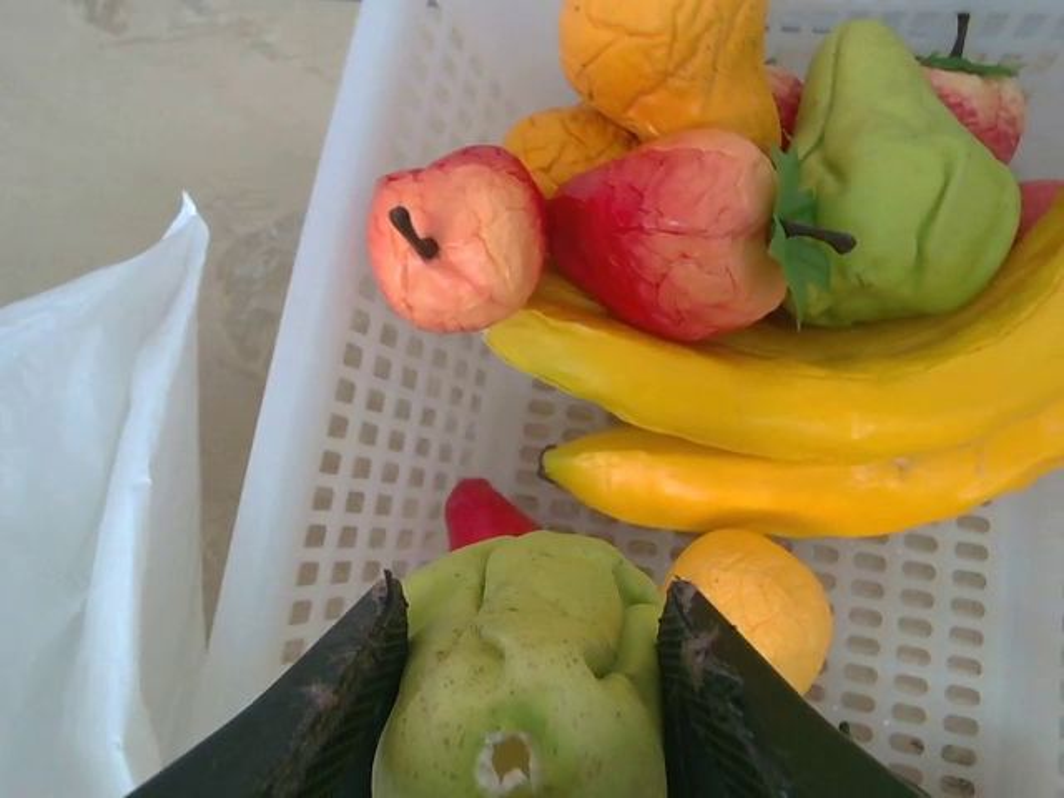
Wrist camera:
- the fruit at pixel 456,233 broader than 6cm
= No
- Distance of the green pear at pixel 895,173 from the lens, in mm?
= 163
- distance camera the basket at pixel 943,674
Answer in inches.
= 8.6
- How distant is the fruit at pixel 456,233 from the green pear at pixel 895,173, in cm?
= 11.1
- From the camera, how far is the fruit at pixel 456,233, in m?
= 0.164
